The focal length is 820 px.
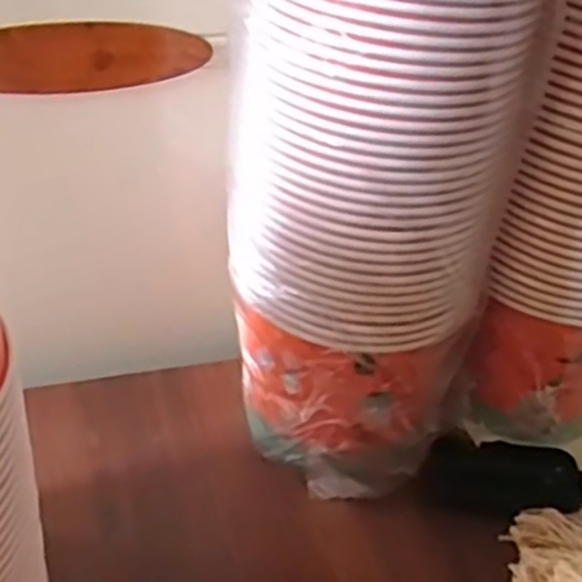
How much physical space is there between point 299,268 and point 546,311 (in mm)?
190

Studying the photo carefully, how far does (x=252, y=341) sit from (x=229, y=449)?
103 mm

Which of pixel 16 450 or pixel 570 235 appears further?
pixel 570 235

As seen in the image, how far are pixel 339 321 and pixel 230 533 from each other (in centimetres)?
17.9

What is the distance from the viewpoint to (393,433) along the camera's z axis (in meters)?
0.579

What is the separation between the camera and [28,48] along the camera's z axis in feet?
1.811

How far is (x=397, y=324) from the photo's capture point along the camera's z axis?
1.690ft

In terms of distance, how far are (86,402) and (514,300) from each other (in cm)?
33.9

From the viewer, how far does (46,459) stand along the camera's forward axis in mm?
602

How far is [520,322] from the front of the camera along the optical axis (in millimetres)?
585

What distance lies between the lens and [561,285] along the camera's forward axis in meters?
0.559

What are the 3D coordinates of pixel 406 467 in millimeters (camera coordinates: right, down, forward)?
(85, 130, 605)

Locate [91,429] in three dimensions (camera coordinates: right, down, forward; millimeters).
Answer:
(-152, 106, 634)

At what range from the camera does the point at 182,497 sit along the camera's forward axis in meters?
0.594

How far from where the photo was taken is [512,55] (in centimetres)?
43.6

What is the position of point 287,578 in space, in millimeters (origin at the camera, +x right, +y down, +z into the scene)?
(-2, 191, 551)

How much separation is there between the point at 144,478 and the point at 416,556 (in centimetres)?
20.2

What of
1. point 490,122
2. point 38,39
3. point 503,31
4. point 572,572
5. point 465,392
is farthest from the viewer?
point 465,392

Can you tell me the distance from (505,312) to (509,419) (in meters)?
0.112

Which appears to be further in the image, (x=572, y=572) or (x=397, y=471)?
(x=397, y=471)

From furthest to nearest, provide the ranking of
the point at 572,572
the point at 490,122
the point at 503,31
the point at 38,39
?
the point at 38,39 > the point at 572,572 > the point at 490,122 > the point at 503,31

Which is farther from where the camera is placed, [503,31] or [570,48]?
[570,48]

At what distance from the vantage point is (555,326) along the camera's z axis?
0.578 m
